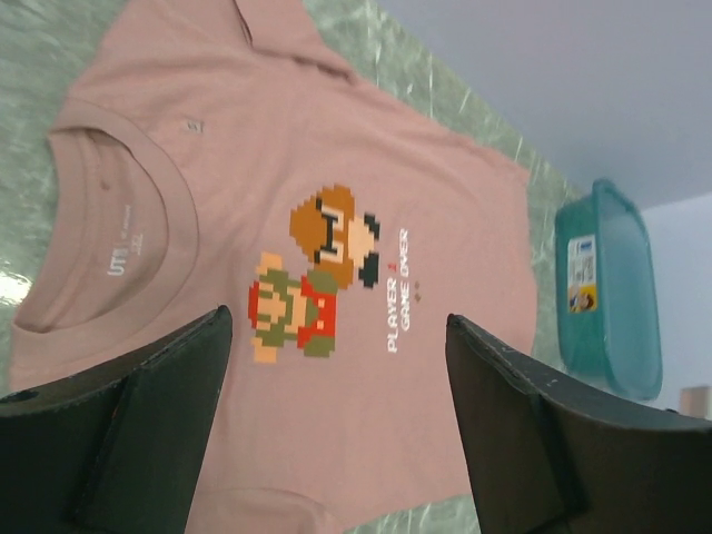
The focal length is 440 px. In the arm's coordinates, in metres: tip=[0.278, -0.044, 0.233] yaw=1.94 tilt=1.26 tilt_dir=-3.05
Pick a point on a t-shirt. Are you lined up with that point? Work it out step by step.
T-shirt: at (238, 172)
Where the gripper would land if it went straight down: (148, 355)
Error right in the picture ≈ 0.052 m
Error up in the picture ≈ 0.162 m
Picture right, in the arm's axes = (cos(yaw), sin(yaw)) = (cos(1.94), sin(1.94)) = (-0.361, 0.933)
Picture up, in the arm's axes = (-sin(yaw), cos(yaw)) = (-0.933, -0.361)
Move = error right * picture right + error up * picture up = 0.052 * (-0.361, 0.933) + 0.162 * (-0.933, -0.361) = (-0.170, -0.010) m
Goal = tip + move = (0.278, -0.044) + (-0.170, -0.010) = (0.108, -0.054) m
Length of the move = sqrt((-0.170)^2 + (-0.010)^2) = 0.170 m
Lined up (within 0.02 m)? 0.170 >= 0.02, so no
